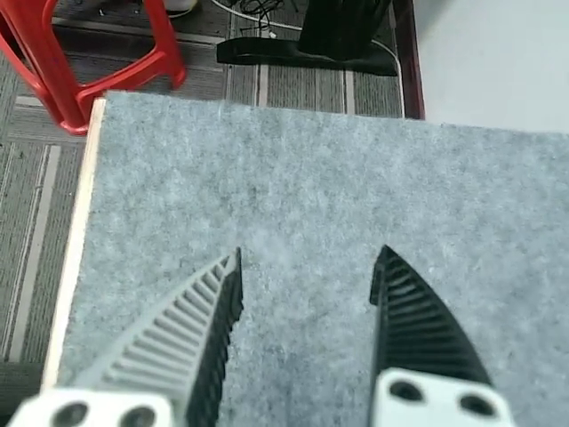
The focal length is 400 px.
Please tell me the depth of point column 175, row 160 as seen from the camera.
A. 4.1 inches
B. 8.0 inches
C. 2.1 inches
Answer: B
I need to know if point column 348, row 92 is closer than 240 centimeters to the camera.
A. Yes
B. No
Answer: A
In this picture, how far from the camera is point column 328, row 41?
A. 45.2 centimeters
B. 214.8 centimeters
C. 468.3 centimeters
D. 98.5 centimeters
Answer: D
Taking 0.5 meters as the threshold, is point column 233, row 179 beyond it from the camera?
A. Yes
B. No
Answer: B
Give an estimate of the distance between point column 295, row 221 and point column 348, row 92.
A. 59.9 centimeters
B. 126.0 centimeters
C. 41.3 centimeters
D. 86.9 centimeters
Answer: D
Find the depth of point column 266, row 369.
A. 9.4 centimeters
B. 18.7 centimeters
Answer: B
